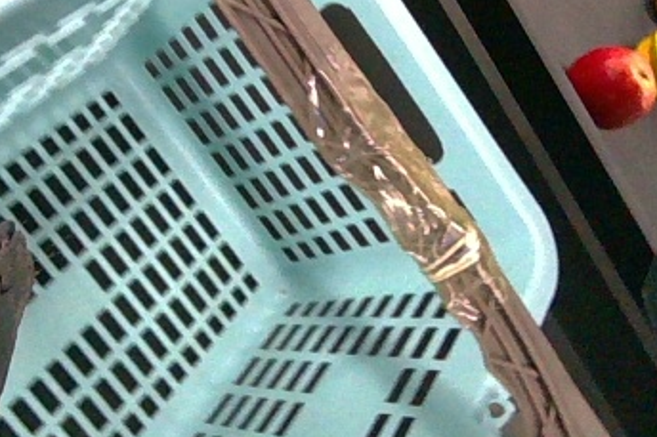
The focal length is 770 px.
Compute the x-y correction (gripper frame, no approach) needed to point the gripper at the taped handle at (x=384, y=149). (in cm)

right: 2.0, down: 2.7

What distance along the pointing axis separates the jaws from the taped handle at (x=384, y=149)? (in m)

0.073

